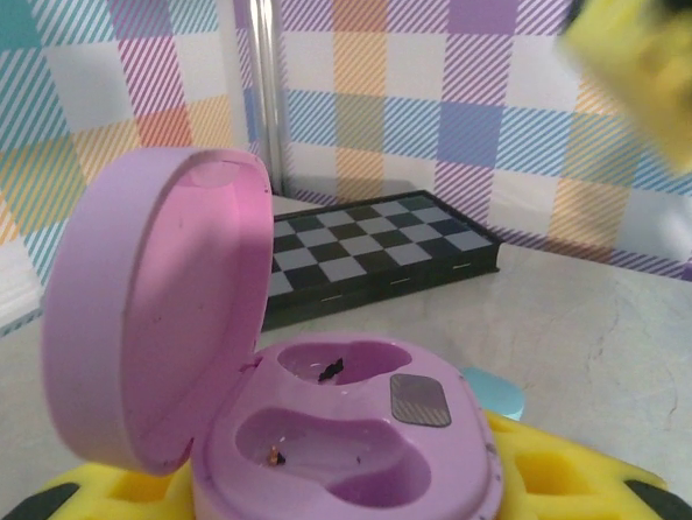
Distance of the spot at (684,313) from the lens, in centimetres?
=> Around 47.7 centimetres.
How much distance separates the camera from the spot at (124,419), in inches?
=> Around 1.8 inches.
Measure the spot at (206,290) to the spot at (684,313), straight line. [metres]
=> Around 0.553 metres.
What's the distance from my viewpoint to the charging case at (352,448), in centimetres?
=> Around 6.4 centimetres.
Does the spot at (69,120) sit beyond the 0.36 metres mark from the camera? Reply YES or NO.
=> YES.
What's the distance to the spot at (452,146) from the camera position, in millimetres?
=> Around 679 millimetres.
